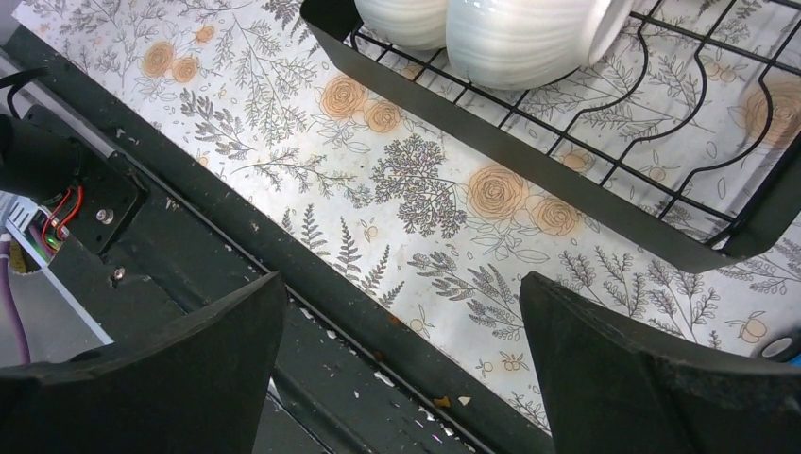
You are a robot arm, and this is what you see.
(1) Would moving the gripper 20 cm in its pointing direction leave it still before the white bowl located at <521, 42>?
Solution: No.
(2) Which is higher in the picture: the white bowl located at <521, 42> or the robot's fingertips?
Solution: In the picture, the white bowl located at <521, 42> appears higher than the robot's fingertips.
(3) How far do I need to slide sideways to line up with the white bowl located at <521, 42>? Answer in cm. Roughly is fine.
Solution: Roughly 6 cm to the right.
